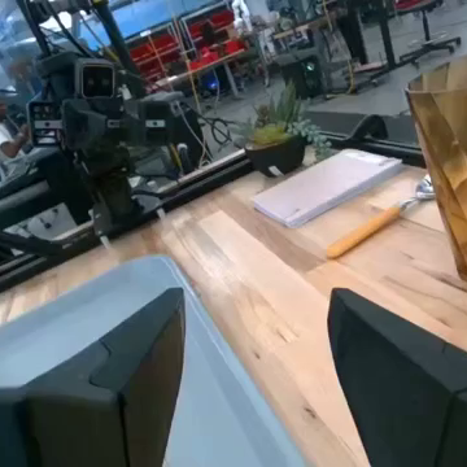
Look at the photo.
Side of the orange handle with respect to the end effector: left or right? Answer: right
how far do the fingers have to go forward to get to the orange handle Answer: approx. 13.1 inches
